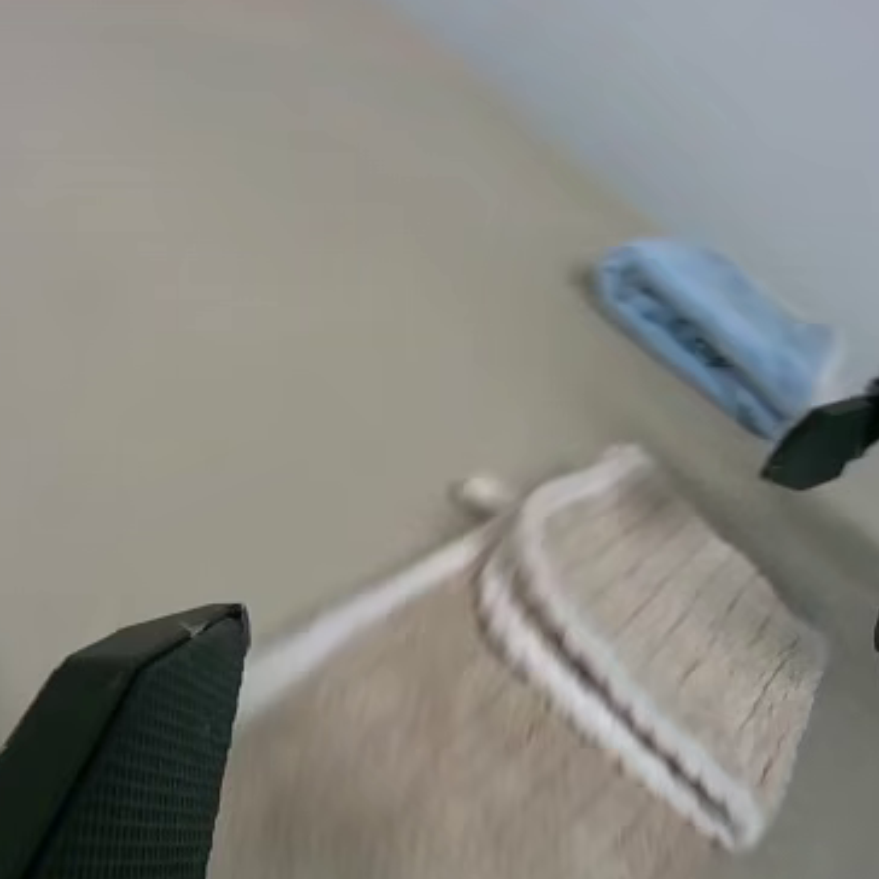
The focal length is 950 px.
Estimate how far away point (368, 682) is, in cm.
22.7
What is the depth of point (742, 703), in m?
0.33
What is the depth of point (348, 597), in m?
0.25
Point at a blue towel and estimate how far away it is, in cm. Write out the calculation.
Pixel: (682, 300)
Endpoints: (606, 255), (812, 394)
Apparent span = sqrt((812 - 606)^2 + (394 - 255)^2) = 249 px
Real span ≈ 14.7 cm
Depth = focal length * real span / apparent span = 950 * 14.7 / 249 = 56.1 cm
